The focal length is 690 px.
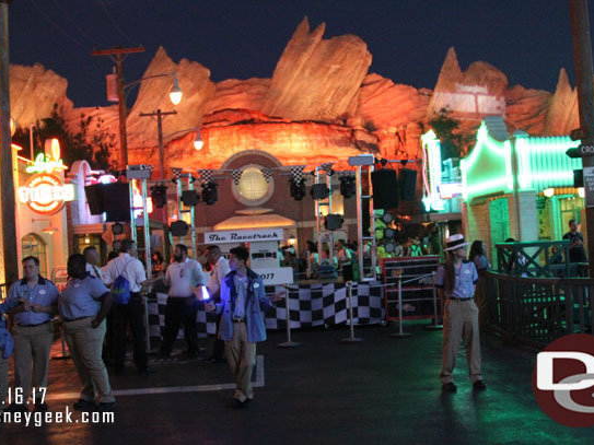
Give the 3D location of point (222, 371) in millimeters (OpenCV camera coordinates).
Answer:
(-1056, 2113, 9808)

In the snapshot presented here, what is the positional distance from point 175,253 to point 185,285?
23.0 inches

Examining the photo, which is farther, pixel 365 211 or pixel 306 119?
pixel 306 119

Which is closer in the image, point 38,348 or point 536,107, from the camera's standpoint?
point 38,348

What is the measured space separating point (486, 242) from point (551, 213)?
3950 millimetres

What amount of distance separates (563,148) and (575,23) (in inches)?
428

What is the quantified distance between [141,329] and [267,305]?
2948 mm

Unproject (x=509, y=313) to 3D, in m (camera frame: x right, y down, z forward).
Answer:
(3.26, 1.39, 10.55)

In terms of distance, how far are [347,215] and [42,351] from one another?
3969 cm

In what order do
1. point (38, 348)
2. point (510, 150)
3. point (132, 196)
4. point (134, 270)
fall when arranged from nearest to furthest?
1. point (38, 348)
2. point (134, 270)
3. point (132, 196)
4. point (510, 150)

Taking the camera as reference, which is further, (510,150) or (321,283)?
(510,150)

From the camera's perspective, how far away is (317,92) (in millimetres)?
70982

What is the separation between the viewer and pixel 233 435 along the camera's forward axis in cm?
631

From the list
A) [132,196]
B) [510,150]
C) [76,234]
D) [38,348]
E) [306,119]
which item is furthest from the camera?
[306,119]

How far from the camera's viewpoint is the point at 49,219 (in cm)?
2309

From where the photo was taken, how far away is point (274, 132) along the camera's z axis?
63713mm

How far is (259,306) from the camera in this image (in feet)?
25.3

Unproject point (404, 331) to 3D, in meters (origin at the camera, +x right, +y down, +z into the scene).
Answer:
(2.02, 2.06, 12.96)

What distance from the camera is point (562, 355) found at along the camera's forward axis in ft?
24.9

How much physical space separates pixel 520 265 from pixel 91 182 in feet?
64.3

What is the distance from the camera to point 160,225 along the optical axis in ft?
95.3

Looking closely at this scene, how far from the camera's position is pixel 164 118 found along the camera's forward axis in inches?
2905

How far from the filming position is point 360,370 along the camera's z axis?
30.6 ft
